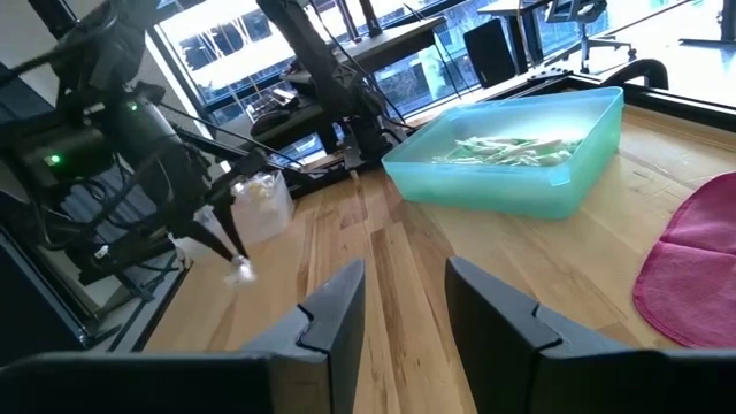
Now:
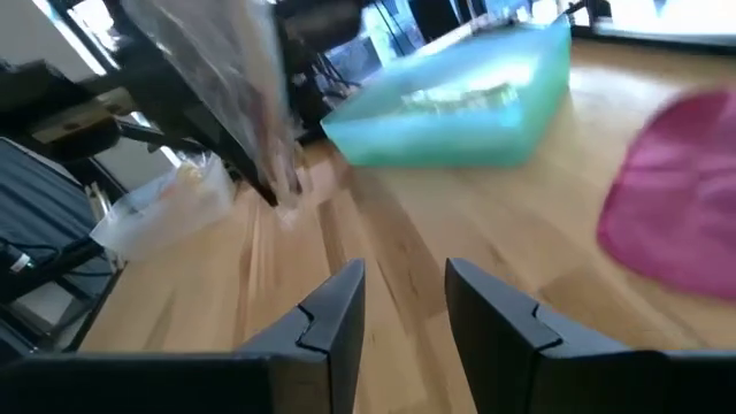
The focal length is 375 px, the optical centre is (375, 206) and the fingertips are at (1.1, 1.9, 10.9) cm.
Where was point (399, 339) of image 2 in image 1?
[442, 366]
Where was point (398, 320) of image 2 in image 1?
[441, 348]
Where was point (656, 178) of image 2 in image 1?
[694, 251]
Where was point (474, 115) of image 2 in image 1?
[526, 172]
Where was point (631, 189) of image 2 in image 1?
[670, 258]
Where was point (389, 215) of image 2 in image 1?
[437, 251]
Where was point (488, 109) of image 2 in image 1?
[539, 169]
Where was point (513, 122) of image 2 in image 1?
[561, 182]
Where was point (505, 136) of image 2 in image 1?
[552, 192]
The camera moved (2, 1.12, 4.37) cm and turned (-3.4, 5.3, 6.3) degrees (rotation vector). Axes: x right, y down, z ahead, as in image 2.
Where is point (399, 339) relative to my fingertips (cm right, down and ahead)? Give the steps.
In image 1: (442, 366)
Lens distortion: small
Without the rotation = (442, 366) rotated by (3.4, -5.3, -6.3) degrees = (421, 332)
Parallax in x = 421 - 399 = 22 px
Pixels from centre = 421 - 375 = 46 px
Depth = (focal length * move right - pixels from centre * move ahead) / parallax = (375 * 2 - 46 * 4.37) / 22 = (750 - 201.02) / 22 = 548.98 / 22 = 25.0 cm
Right of the camera = (x - centre x) * depth / focal length = (399 - 375) * 25.0 / 375 = 1.6 cm
Down from the camera = (y - centre y) * depth / focal length = (339 - 206) * 25.0 / 375 = 8.9 cm
Offset = (right, down, depth) - fingertips = (1.6, 8.9, 25.0) - (1.1, 1.9, 10.9) = (0.5, 7.0, 14.1) cm
Between the fingers? no
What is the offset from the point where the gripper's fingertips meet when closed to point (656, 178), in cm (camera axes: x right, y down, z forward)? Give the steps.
In image 1: (694, 251)
Lens distortion: small, but the parallax is too slight for a reliable depth
Depth: about 26.2 cm
Right of the camera: about 19.9 cm
Down from the camera: about -2.0 cm
Offset = (right, down, depth) - fingertips = (19.9, -2.0, 26.2) - (1.1, 1.9, 10.9) = (18.8, -3.9, 15.3) cm
Between the fingers? no
